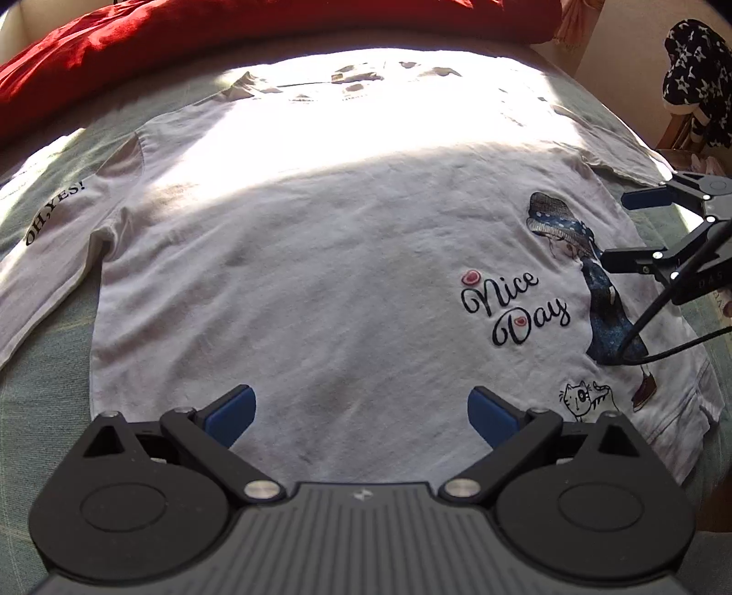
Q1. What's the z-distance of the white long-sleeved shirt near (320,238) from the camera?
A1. 21.3 cm.

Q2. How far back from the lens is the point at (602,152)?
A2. 33.7 cm.

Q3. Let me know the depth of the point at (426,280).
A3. 20.3 cm.

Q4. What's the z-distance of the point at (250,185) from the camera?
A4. 23.4 cm.

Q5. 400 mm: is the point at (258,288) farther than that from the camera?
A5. No.

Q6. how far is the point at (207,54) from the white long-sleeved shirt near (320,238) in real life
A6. 46.8 cm.

